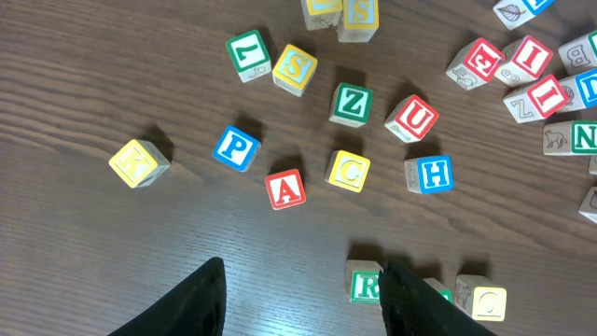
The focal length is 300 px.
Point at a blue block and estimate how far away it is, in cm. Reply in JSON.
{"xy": [235, 152], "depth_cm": 25.5}
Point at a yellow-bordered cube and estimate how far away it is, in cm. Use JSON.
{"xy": [349, 166], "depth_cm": 26.1}
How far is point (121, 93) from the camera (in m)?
0.279
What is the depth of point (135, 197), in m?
0.281
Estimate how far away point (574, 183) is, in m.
0.303
